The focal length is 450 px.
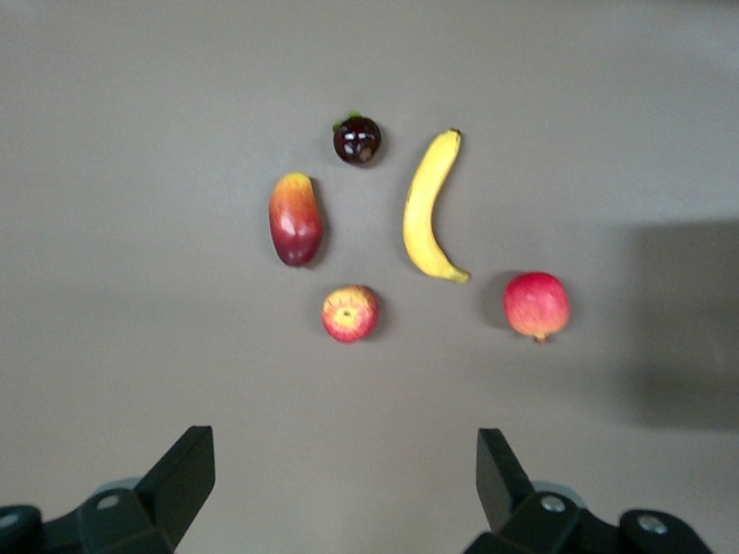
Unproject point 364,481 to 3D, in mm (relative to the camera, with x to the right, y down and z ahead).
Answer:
(-13, 287, 640)

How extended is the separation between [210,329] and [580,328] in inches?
20.11

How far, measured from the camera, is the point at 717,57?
51.9 centimetres

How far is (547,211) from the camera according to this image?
56.5 cm

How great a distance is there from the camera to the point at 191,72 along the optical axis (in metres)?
0.621

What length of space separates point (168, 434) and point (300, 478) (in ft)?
0.714

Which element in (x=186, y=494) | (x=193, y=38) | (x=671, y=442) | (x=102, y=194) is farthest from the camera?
(x=102, y=194)

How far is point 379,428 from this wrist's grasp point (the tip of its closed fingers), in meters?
0.487

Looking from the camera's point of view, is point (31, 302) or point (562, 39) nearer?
point (562, 39)

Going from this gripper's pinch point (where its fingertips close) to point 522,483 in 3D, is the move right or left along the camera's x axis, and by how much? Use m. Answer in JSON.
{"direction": "right", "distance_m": 0.049}

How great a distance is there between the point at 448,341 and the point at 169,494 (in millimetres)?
508

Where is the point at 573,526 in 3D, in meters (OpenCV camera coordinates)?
(0.044, 0.053, 0.096)

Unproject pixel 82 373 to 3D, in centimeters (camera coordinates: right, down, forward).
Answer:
(-45.6, 14.4, 69.6)

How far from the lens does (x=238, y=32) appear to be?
605mm

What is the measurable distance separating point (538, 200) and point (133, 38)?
0.605 m

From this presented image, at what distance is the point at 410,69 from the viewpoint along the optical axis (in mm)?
574

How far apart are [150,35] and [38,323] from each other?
1.549 feet

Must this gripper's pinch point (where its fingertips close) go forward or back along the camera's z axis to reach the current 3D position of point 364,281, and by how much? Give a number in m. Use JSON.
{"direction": "forward", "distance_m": 0.447}

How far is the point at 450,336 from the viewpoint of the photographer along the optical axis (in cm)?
60.1

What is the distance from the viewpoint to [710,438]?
0.560m

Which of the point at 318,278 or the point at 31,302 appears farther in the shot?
the point at 31,302

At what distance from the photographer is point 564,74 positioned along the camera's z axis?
0.546m

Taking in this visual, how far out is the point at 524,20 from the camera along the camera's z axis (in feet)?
1.795

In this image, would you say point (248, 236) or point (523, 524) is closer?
point (523, 524)

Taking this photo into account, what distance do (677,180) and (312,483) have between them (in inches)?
24.82

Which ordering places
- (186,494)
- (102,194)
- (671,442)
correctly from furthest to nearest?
(102,194) → (671,442) → (186,494)

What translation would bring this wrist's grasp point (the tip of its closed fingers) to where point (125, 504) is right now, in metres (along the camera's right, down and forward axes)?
(-0.048, -0.010, -0.061)
